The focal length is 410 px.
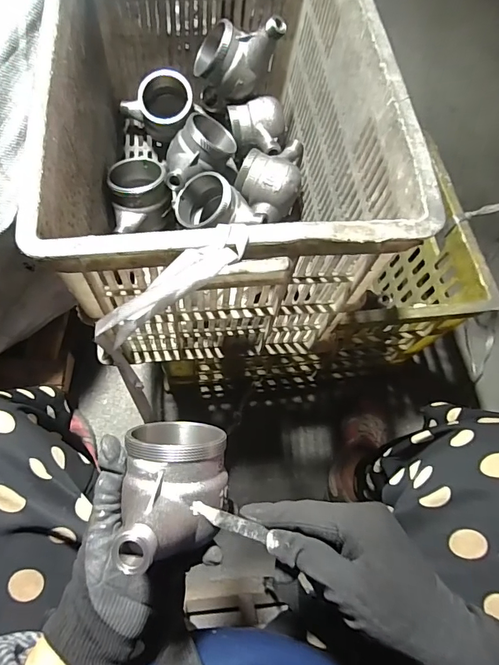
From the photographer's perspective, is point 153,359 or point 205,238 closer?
point 205,238

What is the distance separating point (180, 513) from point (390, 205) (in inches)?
12.16

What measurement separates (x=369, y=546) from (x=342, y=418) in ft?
2.032

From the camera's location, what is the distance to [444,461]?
0.443 meters

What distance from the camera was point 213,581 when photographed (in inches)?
27.86

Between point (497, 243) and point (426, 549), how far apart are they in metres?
0.626

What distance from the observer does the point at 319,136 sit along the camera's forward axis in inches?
21.75

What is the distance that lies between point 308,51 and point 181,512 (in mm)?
599

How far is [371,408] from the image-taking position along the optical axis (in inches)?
34.26

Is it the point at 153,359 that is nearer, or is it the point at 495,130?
the point at 153,359

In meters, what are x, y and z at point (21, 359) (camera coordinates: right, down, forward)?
(-0.410, 0.049, 0.695)

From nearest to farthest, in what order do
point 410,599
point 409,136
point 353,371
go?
point 410,599, point 409,136, point 353,371

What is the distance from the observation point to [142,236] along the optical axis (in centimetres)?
29.3

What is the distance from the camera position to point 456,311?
0.628m

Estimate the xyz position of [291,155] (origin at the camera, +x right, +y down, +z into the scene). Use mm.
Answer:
(56, -253, 596)

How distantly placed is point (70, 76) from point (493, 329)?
94.9 cm

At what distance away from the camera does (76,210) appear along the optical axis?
1.290ft

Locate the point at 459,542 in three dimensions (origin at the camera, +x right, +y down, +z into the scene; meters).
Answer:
(0.182, 0.186, 0.385)

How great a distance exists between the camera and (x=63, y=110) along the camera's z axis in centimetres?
36.7

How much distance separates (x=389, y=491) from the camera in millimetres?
523

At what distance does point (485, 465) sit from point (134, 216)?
48.1 centimetres

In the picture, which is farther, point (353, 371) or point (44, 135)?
point (353, 371)

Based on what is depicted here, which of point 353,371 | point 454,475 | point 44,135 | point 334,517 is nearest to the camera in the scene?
point 334,517
